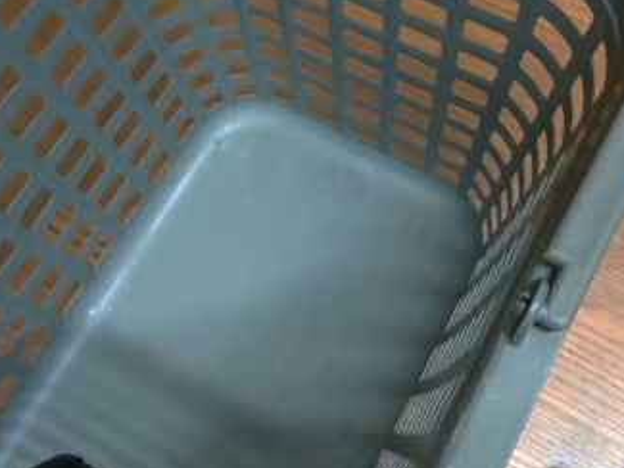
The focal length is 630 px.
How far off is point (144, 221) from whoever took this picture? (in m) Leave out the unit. 0.492
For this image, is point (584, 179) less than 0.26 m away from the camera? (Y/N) Y
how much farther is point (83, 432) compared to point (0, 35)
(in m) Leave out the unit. 0.138
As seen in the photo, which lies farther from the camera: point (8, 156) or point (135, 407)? point (135, 407)
